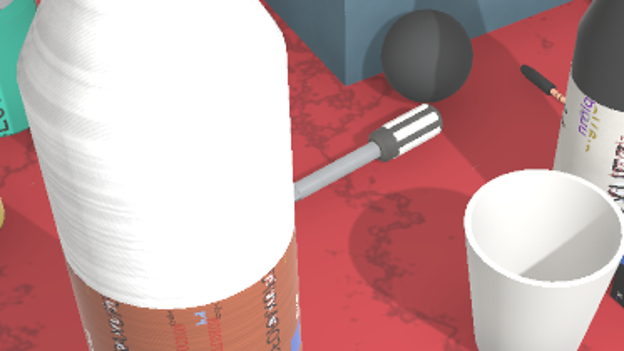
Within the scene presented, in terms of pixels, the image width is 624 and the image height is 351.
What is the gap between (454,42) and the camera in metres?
0.701

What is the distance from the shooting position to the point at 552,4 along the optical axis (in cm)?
80.5

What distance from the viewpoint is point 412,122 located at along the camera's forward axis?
693 mm

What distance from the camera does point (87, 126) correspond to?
365mm

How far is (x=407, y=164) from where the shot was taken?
69.6 cm

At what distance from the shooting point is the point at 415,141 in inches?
27.32
